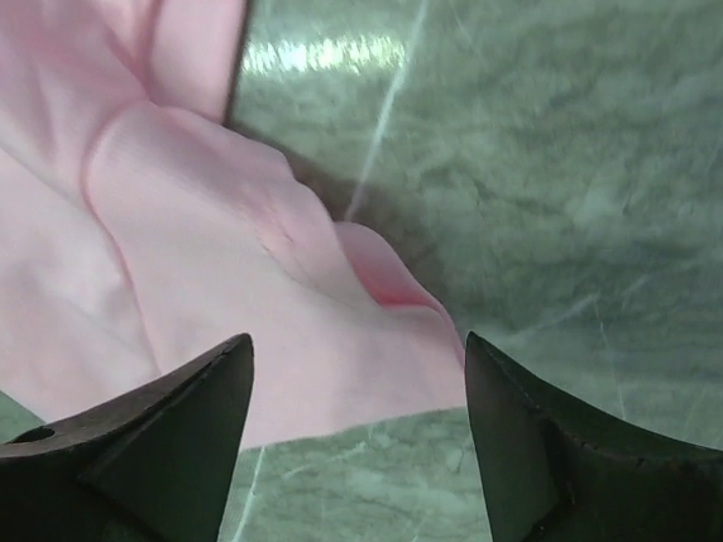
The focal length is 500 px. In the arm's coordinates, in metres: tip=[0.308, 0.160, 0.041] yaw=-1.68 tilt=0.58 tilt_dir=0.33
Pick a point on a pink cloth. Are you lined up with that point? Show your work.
Pink cloth: pixel (134, 235)
Going straight down, the gripper lands at: (375, 321)
Gap right in the image ≈ -0.084 m
Gap up in the image ≈ 0.026 m
Image right, in the arm's axes = (cos(yaw), sin(yaw)) = (cos(-1.68), sin(-1.68)) = (-0.109, -0.994)
Image up, in the arm's axes = (-sin(yaw), cos(yaw)) = (0.994, -0.109)
Move = gap right * image right + gap up * image up = -0.084 * (-0.109, -0.994) + 0.026 * (0.994, -0.109) = (0.035, 0.081) m
New position = tip + move = (0.308, 0.160) + (0.035, 0.081) = (0.343, 0.241) m
Length of the move = sqrt(0.035^2 + 0.081^2) = 0.088 m
Lined up (within 0.02 m)? 0.088 >= 0.02, so no
